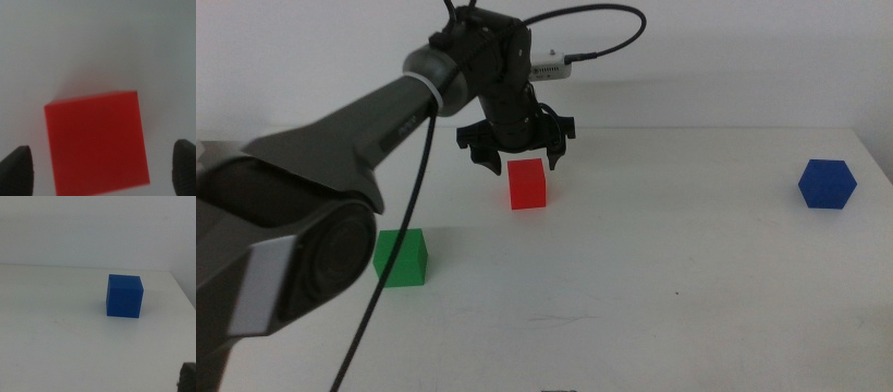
**Question:** Camera-to-blue cube at (124, 296) range?
A. 232 millimeters
B. 118 millimeters
C. 898 millimeters
D. 456 millimeters
**Answer:** D

**Question:** Check whether the point at (25, 381) lies at a greater depth than the point at (120, 213).
A. No
B. Yes
**Answer:** A

**Question:** Report the depth value at the point at (174, 220).
A. 5224 millimeters
B. 619 millimeters
C. 1260 millimeters
D. 2565 millimeters
**Answer:** B

**Question:** How far from the camera would you say the point at (178, 291) is?
A. 1030 millimeters
B. 326 millimeters
C. 580 millimeters
D. 1830 millimeters
**Answer:** C

**Question:** how far away is the point at (184, 375) from the camera in this shot
A. 78 millimeters
B. 115 millimeters
**Answer:** B

**Question:** Depth ordering question: the point at (77, 328) in front of the point at (189, 366) relative to the camera?
A. Yes
B. No
**Answer:** B

**Question:** Could you work out the distance between the point at (189, 366) and the blue cube at (124, 296)?
A. 182 millimeters
B. 96 millimeters
C. 344 millimeters
**Answer:** C

